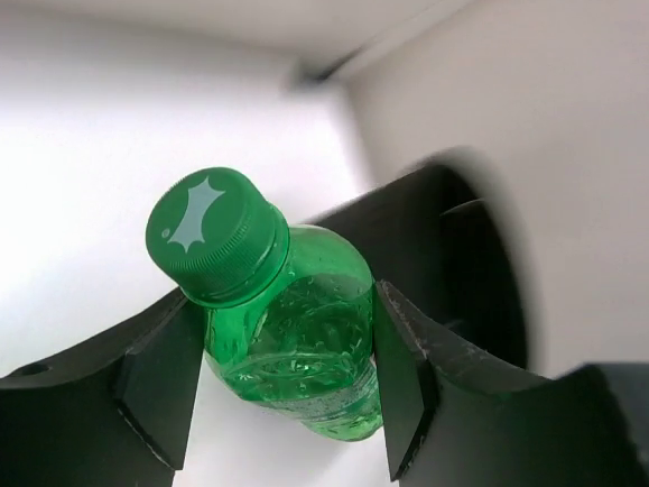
depth check: point 123,60 beyond point 249,123?
=> no
Is distance camera to the green cap @ 211,235 smaller than 5cm? Answer none if you can't see it.
=> no
